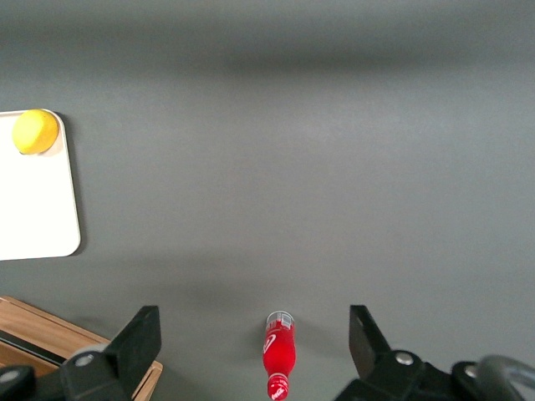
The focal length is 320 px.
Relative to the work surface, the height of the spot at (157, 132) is 0.0 cm.
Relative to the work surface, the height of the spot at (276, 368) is 14.2 cm.
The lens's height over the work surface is 57.7 cm.
